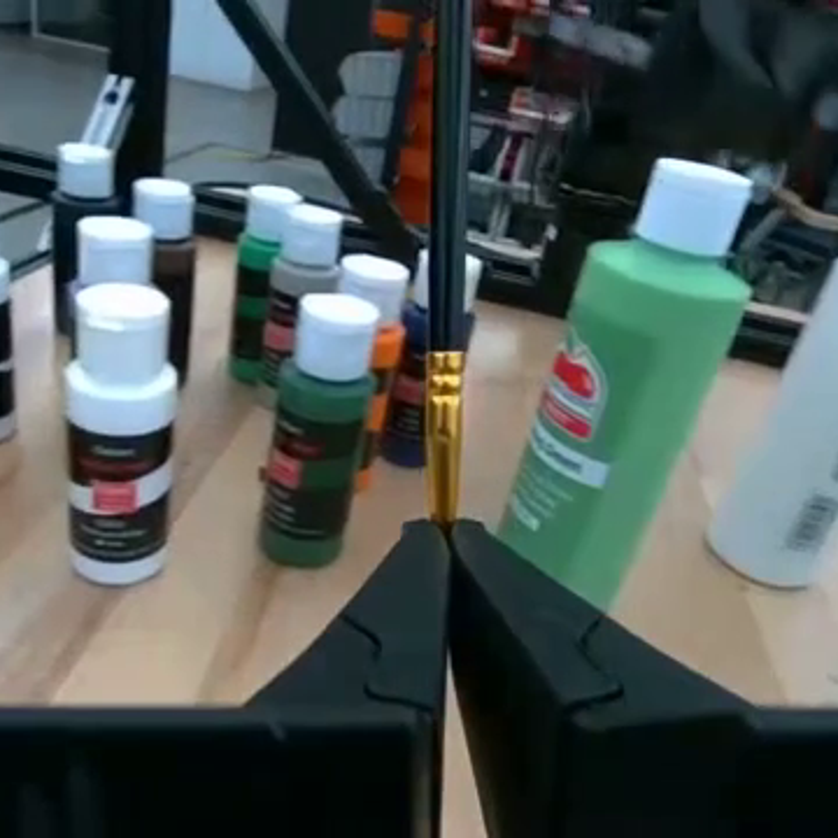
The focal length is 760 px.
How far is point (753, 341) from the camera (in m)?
0.573
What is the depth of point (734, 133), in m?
0.330
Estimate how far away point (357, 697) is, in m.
0.059
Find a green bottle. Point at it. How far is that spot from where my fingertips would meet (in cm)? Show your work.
Where the fingertips would meet: at (441, 549), depth: about 10.9 cm
Green bottle: at (659, 299), depth: about 21.3 cm
Forward = object depth - fingertip depth = 21.3 - 10.9 = 10.4 cm
Right of the fingertips: about 7.2 cm
Down from the fingertips: about -5.3 cm
Distance = sqrt(forward^2 + right^2 + down^2) = sqrt(10.4^2 + 7.2^2 + (-5.3)^2) = 13.7 cm
